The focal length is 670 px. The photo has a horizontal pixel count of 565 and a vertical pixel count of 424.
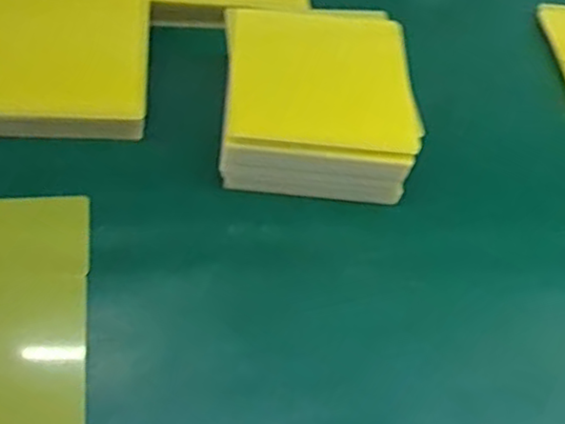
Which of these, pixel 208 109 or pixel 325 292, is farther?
pixel 208 109

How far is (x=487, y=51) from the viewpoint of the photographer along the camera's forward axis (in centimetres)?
67.6

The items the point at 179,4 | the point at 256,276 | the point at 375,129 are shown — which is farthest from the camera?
the point at 179,4

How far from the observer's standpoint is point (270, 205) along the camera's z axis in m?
0.519

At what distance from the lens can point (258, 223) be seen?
50.7cm

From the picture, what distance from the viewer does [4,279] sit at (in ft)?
1.326

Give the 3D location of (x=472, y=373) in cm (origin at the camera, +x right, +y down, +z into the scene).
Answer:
(12.2, 10.5, 44.9)

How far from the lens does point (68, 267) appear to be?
0.432 meters

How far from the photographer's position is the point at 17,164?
510mm

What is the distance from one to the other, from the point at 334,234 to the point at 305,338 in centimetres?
9.3

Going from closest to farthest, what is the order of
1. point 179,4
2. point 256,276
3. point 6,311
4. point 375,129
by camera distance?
point 6,311 < point 256,276 < point 375,129 < point 179,4

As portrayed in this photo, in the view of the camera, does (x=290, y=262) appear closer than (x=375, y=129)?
Yes

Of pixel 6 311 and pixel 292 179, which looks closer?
pixel 6 311

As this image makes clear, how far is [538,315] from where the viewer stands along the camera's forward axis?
1.582 feet

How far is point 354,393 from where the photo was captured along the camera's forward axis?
430 millimetres

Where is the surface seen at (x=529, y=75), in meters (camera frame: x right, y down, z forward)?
(0.232, -0.129, 0.660)

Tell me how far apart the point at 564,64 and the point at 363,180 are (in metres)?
0.263

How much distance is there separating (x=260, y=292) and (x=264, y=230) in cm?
5.7

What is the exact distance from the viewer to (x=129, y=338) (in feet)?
1.395

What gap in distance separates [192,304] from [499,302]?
0.215 m

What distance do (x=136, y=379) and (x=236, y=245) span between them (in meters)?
0.127

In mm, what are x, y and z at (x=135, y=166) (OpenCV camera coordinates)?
(-116, -36, 521)

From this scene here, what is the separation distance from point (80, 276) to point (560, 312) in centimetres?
33.2
